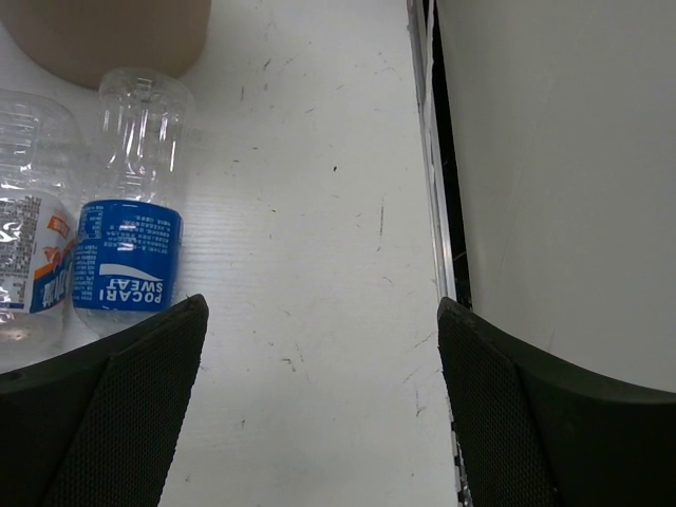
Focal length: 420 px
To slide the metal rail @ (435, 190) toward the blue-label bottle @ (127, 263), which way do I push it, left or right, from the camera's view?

left

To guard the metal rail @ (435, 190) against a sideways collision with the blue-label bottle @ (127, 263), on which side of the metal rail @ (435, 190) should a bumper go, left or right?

left

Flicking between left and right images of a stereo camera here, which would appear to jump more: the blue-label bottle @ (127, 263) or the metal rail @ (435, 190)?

the blue-label bottle

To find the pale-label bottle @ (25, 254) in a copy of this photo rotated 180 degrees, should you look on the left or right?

right

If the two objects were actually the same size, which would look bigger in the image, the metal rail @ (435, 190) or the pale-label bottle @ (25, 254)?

the pale-label bottle

